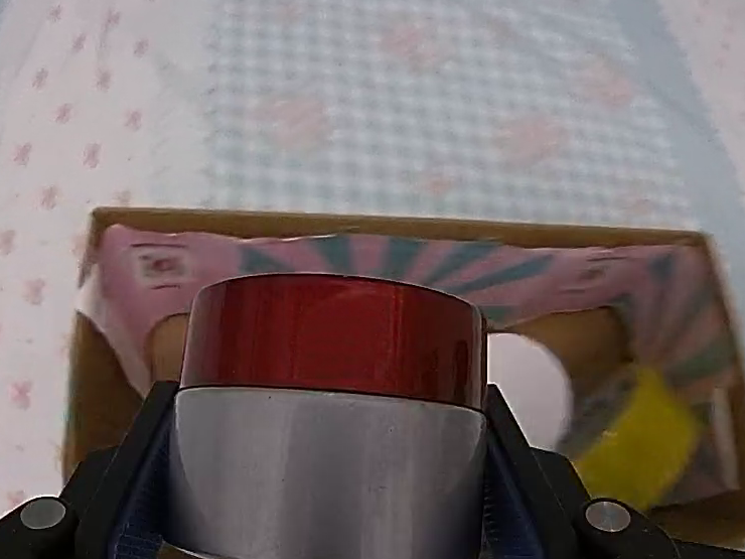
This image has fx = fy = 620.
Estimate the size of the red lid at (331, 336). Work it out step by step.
Real size: about 4.6 cm
Edge pixels: (189, 325), (483, 348)
Size in pixels = sqrt((483 - 189)^2 + (348 - 325)^2) = 295 px
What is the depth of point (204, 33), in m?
0.381
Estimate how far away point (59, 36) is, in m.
0.362
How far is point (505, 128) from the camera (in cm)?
38.8
